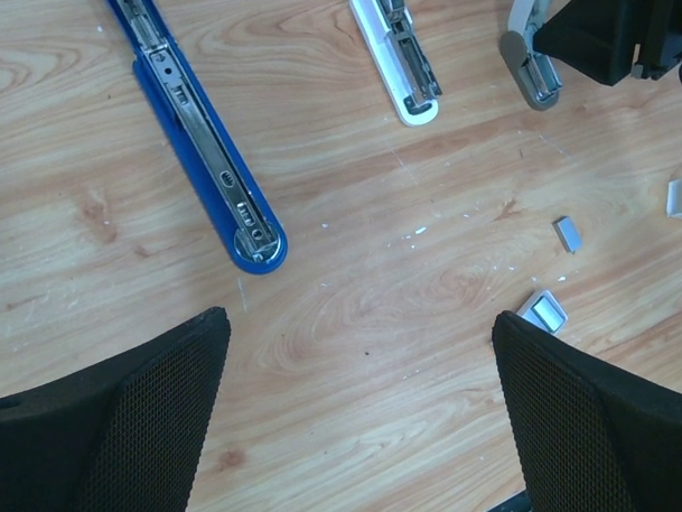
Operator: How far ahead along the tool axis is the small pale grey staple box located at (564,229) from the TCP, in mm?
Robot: 182
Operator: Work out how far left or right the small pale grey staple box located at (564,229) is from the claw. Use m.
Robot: right 0.158
